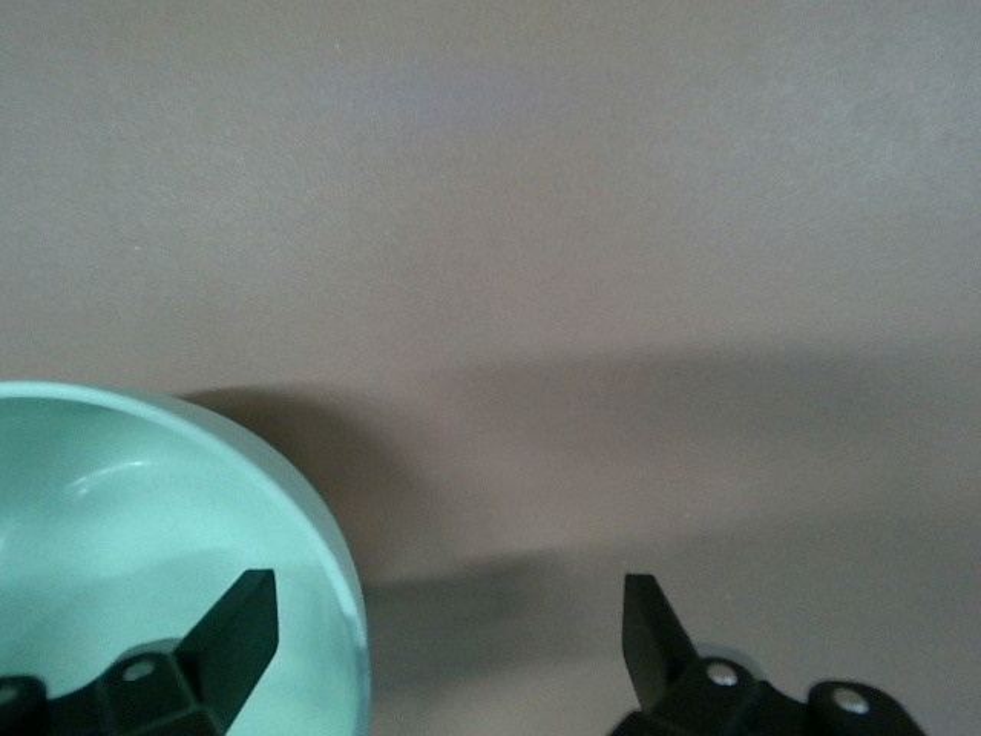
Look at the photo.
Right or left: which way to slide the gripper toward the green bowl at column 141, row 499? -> left
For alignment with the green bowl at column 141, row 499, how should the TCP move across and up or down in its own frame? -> left 9.4 cm, then up 2.0 cm
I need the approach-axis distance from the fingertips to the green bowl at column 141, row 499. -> 1.4 cm
